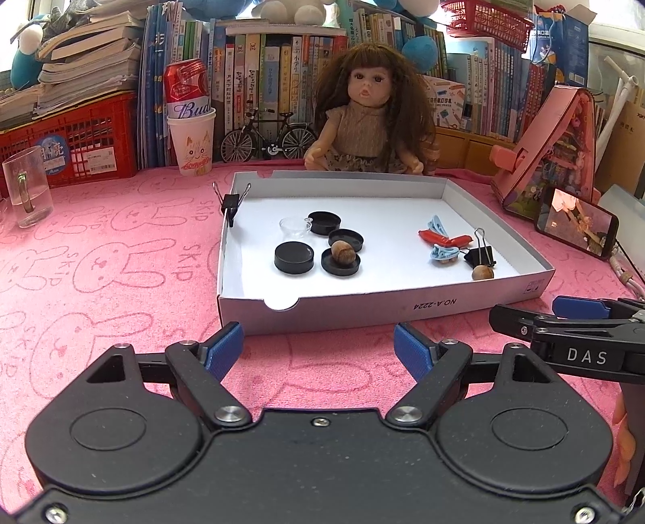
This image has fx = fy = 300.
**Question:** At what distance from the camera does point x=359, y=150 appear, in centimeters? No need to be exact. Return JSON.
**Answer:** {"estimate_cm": 44}

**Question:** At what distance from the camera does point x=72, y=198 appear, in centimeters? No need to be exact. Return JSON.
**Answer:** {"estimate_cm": 35}

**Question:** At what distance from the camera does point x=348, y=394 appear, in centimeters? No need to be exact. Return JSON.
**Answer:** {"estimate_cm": 16}

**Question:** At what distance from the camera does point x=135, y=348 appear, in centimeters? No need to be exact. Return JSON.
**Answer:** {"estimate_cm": 17}

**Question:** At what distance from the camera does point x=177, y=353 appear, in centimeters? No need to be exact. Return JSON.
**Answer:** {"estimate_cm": 9}

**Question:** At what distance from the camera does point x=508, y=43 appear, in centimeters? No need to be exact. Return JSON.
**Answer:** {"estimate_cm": 45}

